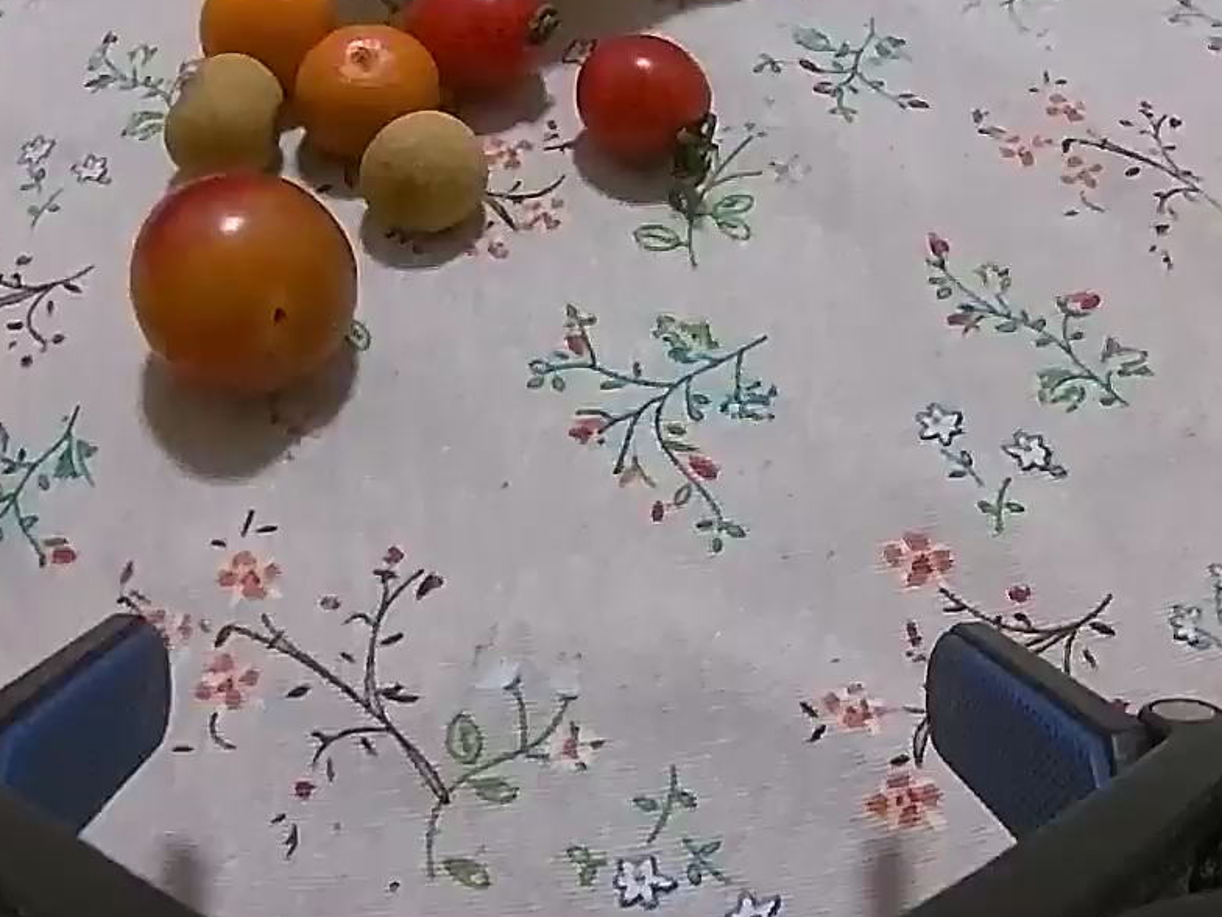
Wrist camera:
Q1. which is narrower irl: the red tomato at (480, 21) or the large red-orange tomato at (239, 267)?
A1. the red tomato

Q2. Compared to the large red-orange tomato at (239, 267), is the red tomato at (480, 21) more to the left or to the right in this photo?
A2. right

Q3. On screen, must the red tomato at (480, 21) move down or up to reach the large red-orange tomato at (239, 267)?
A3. down

